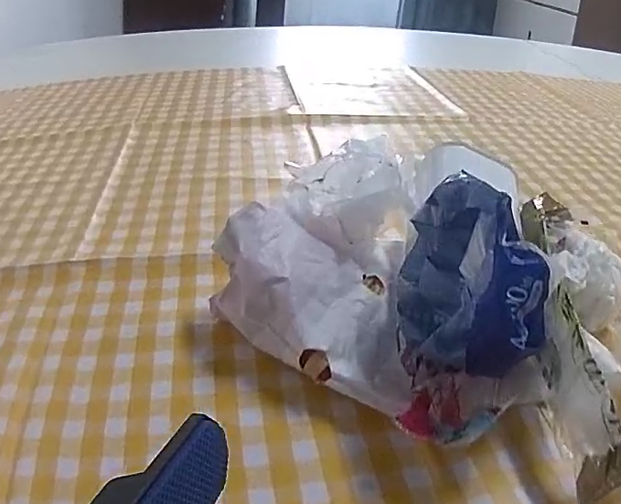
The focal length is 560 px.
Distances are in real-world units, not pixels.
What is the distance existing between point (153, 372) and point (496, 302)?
6.70 inches

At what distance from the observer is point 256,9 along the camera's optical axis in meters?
3.25

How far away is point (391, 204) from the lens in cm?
31.4

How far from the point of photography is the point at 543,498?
0.20 m

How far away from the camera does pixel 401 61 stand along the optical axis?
87.2 cm

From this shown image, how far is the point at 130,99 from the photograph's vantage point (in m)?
0.67

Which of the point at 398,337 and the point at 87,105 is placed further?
the point at 87,105

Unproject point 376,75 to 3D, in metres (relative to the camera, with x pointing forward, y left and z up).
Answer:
(0.773, -0.086, 0.251)

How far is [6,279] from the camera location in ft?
1.11

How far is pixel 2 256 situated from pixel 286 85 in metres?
0.46

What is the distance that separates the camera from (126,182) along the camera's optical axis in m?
0.46

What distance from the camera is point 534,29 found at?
2.57 metres

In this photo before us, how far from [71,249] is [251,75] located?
467 mm

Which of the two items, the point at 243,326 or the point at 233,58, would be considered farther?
the point at 233,58

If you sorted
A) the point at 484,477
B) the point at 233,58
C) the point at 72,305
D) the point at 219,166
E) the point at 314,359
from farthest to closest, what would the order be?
the point at 233,58, the point at 219,166, the point at 72,305, the point at 314,359, the point at 484,477

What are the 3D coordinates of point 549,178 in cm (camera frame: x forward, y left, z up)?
(48.5, -21.8, 7.0)

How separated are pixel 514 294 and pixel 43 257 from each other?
30.9cm

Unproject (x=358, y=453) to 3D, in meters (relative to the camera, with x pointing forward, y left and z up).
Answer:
(0.229, -0.018, -0.085)

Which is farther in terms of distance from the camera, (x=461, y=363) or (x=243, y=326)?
(x=243, y=326)

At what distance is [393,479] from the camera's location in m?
0.22

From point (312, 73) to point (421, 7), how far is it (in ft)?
9.04

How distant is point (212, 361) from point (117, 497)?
0.19 m

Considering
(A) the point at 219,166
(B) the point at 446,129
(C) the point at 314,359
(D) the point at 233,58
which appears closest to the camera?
(C) the point at 314,359
